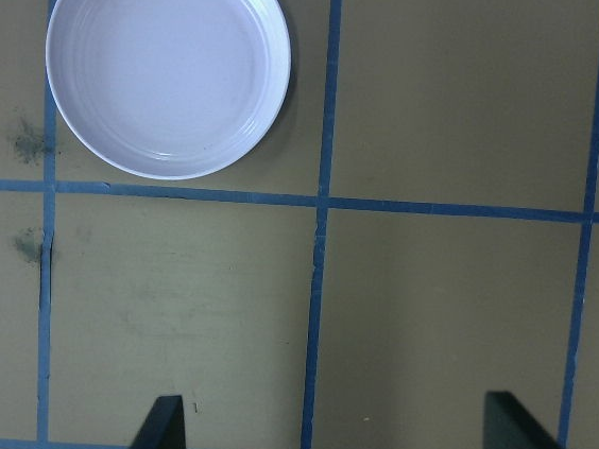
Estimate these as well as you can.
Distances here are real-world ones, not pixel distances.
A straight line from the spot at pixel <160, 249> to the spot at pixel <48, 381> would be 15.8 centimeters long.
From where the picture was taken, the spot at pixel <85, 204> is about 42.8 centimeters away.
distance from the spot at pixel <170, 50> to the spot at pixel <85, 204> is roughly 15.2 centimeters
